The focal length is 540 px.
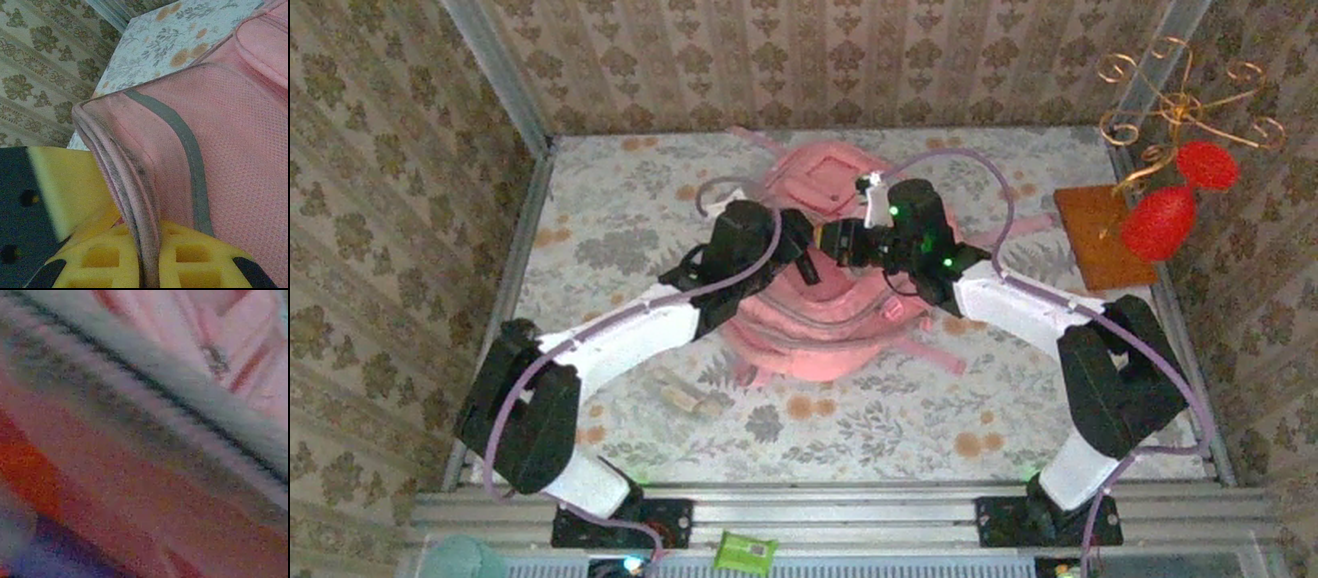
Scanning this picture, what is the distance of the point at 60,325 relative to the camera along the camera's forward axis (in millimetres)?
61

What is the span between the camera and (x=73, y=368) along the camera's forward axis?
2.42 inches

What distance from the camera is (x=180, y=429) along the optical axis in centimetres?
6.4

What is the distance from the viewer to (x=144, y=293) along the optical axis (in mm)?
197

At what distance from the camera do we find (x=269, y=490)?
2.61 inches

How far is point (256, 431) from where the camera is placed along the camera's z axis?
6.5 centimetres

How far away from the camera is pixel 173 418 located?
0.208 feet
